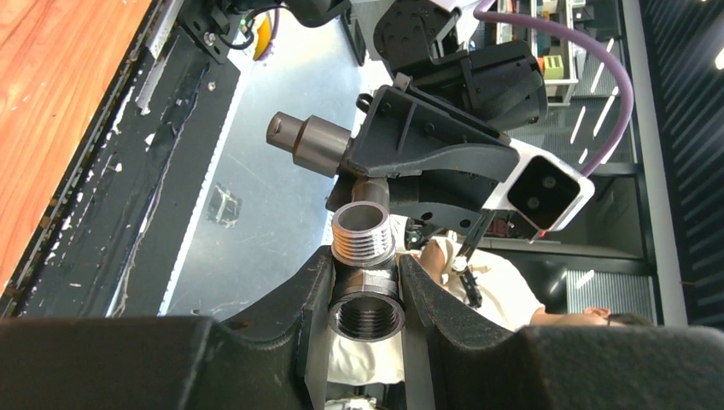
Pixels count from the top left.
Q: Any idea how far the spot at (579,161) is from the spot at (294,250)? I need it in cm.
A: 447.7 cm
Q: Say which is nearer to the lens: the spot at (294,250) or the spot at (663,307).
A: the spot at (294,250)
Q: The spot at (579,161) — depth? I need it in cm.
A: 425.0 cm
